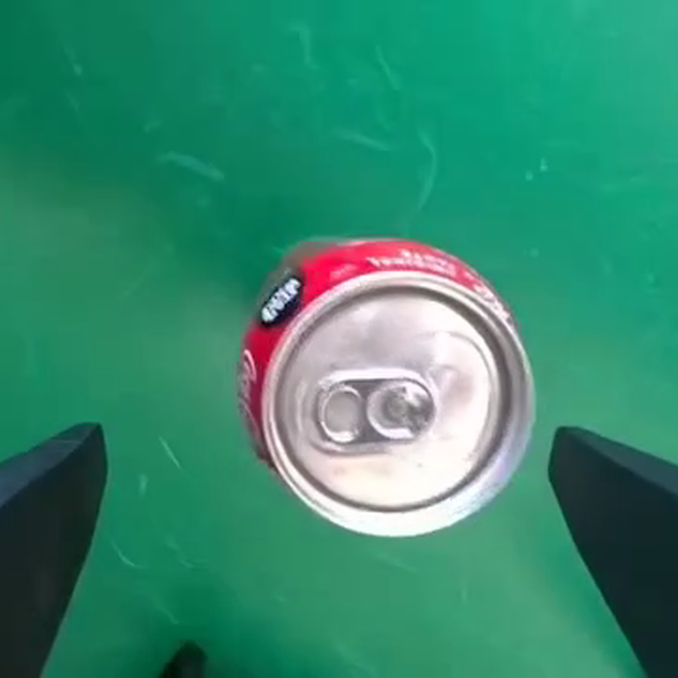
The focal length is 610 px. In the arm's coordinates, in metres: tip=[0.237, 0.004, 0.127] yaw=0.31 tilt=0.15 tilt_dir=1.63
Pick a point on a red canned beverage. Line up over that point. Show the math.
Red canned beverage: pixel (383, 385)
Going straight down, the gripper lands at: (322, 427)
Gap right in the image ~ 0.011 m
Gap up in the image ~ 0.009 m
Image right, in the arm's axes = (cos(yaw), sin(yaw)) = (cos(0.31), sin(0.31)) = (0.952, 0.305)
Image up, in the arm's axes = (-sin(yaw), cos(yaw)) = (-0.305, 0.952)
Move = gap right * image right + gap up * image up = 0.011 * (0.952, 0.305) + 0.009 * (-0.305, 0.952) = (0.008, 0.012) m
Goal = tip + move = (0.237, 0.004) + (0.008, 0.012) = (0.245, 0.016) m
Distance to move = sqrt(0.008**2 + 0.012**2) = 0.014 m
Lined up already (within 0.02 m)? 0.014 < 0.02, so yes
